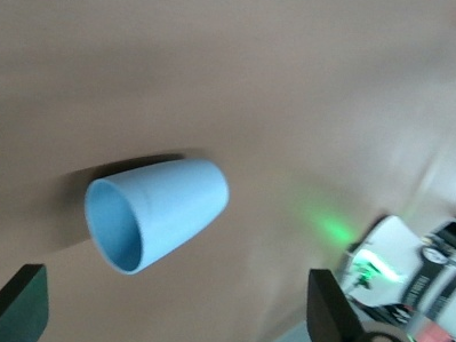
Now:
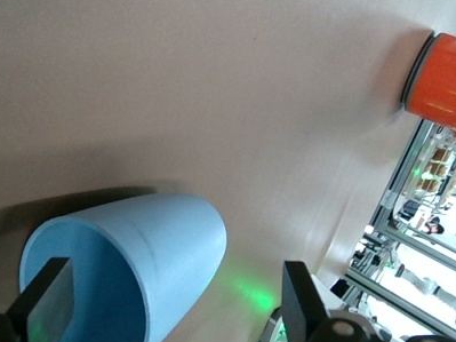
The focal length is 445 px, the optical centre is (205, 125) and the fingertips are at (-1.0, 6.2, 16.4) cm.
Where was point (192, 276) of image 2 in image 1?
[189, 216]
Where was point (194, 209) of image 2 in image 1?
[197, 173]
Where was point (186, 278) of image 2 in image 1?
[183, 218]
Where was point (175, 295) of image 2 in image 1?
[169, 229]
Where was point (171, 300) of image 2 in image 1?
[165, 232]
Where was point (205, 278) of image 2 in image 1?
[202, 221]
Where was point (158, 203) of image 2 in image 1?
[169, 169]
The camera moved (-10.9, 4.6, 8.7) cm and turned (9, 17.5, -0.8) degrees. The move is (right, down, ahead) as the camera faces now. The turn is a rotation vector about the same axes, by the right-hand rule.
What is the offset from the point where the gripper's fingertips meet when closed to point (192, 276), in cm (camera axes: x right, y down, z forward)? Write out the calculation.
Match in image 1: (189, 216)
Lens distortion: small
Without the rotation = (189, 216) rotated by (-9, -17.5, 0.8) degrees = (40, 300)
Disparity in x = 40 − 192 = -152 px
Pixels from centre = 40 − 205 = -165 px
Depth = (focal length × move right − pixels from centre × move ahead) ÷ disparity = (445 × (-10.9) − (-165) × 8.7) ÷ (-152) = (-4850.5 − (-1435.5)) ÷ (-152) = -3415 ÷ (-152) = 22.5 cm
Right of the camera = (x − centre x) × depth ÷ focal length = (192 − 205) × 22.5 ÷ 445 = -0.7 cm
Down from the camera = (y − centre y) × depth ÷ focal length = (276 − 125) × 22.5 ÷ 445 = 7.6 cm
From the fingertips = (right, down, depth) − fingertips = (-0.7, 7.6, 22.5) − (-1.0, 6.2, 16.4) = (0.3, 1.4, 6.1) cm
Would closing now pinch that exact spot? no
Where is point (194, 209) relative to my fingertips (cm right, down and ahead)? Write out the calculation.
Match in image 1: (197, 173)
Lens distortion: small
Without the rotation = (197, 173) rotated by (-9, -17.5, 0.8) degrees = (52, 250)
Disparity in x = 52 − 194 = -142 px
Pixels from centre = 52 − 205 = -153 px
Depth = (focal length × move right − pixels from centre × move ahead) ÷ disparity = (445 × (-10.9) − (-153) × 8.7) ÷ (-142) = (-4850.5 − (-1331.1)) ÷ (-142) = -3519.4 ÷ (-142) = 24.8 cm
Right of the camera = (x − centre x) × depth ÷ focal length = (194 − 205) × 24.8 ÷ 445 = -0.6 cm
Down from the camera = (y − centre y) × depth ÷ focal length = (209 − 125) × 24.8 ÷ 445 = 4.7 cm
From the fingertips = (right, down, depth) − fingertips = (-0.6, 4.7, 24.8) − (-1.0, 6.2, 16.4) = (0.4, -1.5, 8.4) cm
Would closing now pinch that exact spot? no
